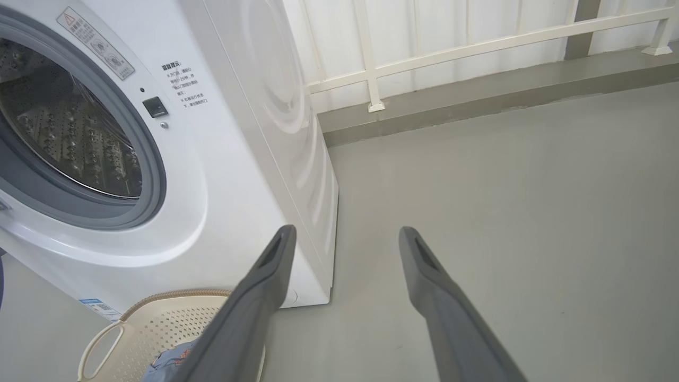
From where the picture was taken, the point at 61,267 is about 49.4cm away.
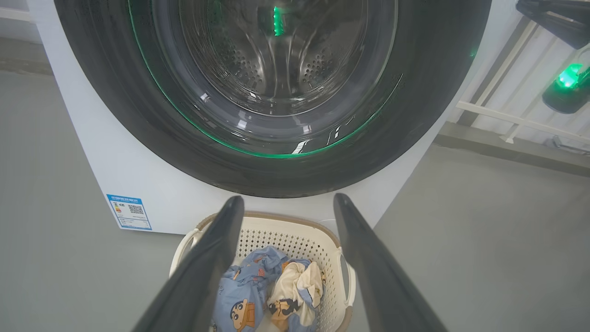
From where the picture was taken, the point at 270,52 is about 33.2cm away.
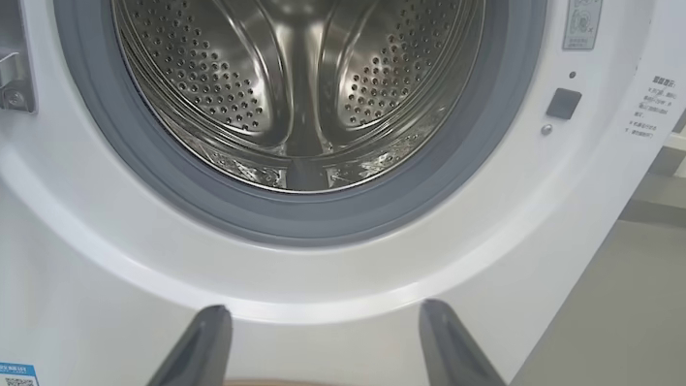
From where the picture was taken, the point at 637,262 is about 115.3cm away.
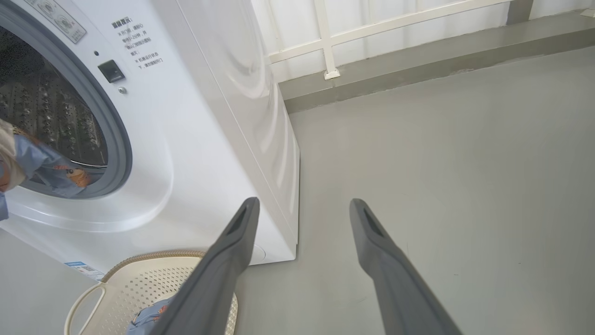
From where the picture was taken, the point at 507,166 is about 53.0cm away.
